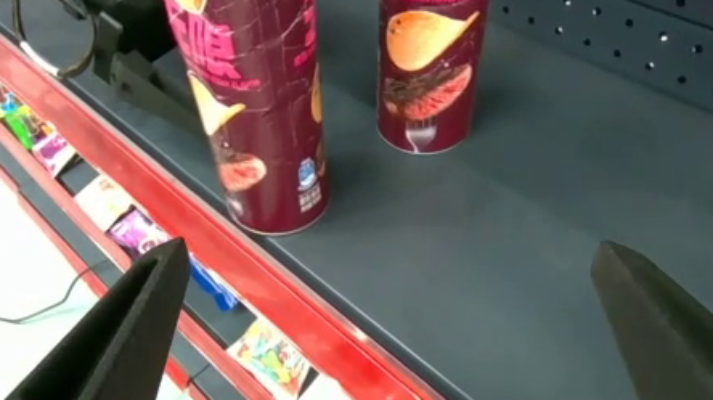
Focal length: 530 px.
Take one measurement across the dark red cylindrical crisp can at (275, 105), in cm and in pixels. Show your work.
Actual size ≈ 5.8 cm
Edges: (199, 111), (320, 102)
Size in the image = √((320 − 199)² + (111 − 102)²) = 121 px
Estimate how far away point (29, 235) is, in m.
1.48
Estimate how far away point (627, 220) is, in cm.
31.6
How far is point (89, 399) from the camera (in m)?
0.08
